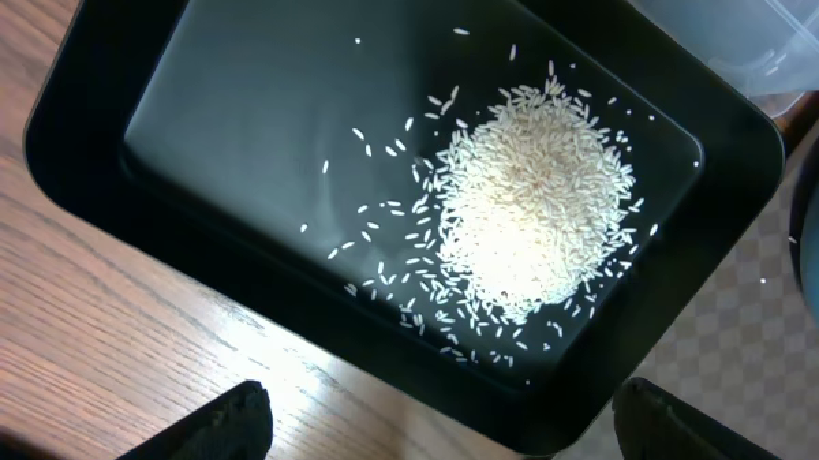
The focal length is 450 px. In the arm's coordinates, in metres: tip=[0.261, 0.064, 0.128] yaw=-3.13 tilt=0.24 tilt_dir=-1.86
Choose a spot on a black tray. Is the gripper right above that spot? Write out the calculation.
Black tray: pixel (180, 161)
Spot straight below the gripper: (419, 253)
Error right in the picture: about -0.112 m
Error up in the picture: about 0.045 m
Picture right, in the arm's axes = (cos(yaw), sin(yaw)) = (cos(-3.13), sin(-3.13)) = (-1.000, -0.012)
Picture up, in the arm's axes = (-sin(yaw), cos(yaw)) = (0.012, -1.000)
Move = error right * picture right + error up * picture up = -0.112 * (-1.000, -0.012) + 0.045 * (0.012, -1.000) = (0.113, -0.044) m
Goal = tip + move = (0.261, 0.064) + (0.113, -0.044) = (0.374, 0.020) m
Length of the move = sqrt(0.113^2 + (-0.044)^2) = 0.121 m
Lined up (within 0.02 m)? 0.121 >= 0.02, so no
